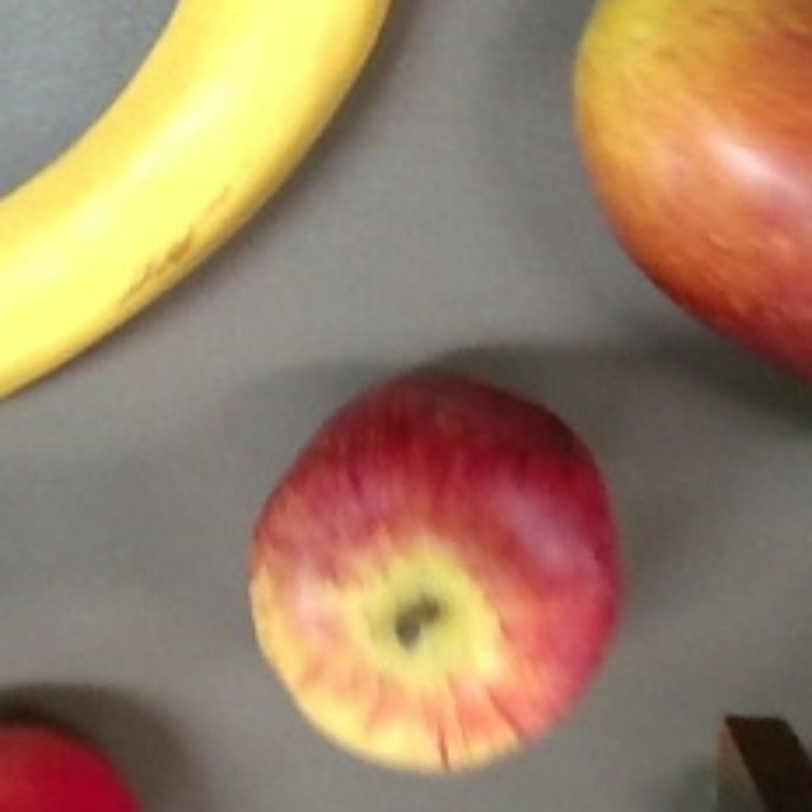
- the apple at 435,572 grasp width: 7.2 cm.
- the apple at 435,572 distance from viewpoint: 23.8 cm.
